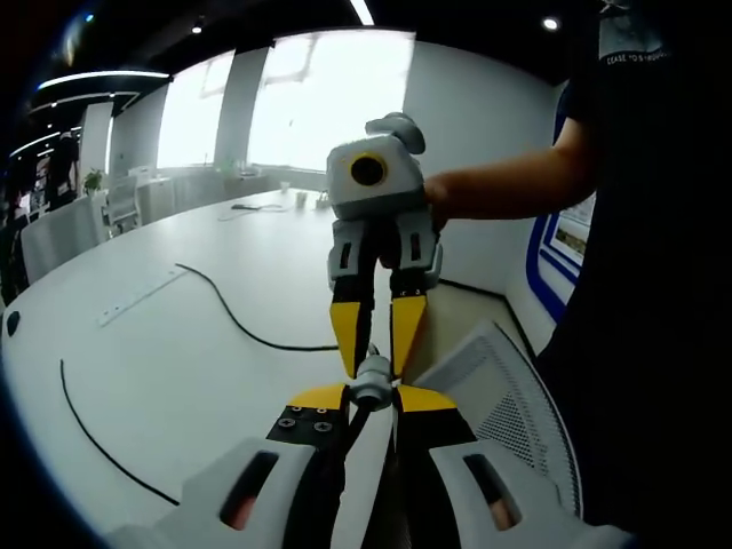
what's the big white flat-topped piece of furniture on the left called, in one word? table
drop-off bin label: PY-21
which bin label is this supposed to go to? it should go to the bin labelled PY-21.
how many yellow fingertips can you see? there are four of them.
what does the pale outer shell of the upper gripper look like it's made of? hard plastic
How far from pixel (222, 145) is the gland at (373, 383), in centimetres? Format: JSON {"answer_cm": 376}
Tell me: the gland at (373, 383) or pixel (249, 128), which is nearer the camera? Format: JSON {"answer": "gland at (373, 383)"}
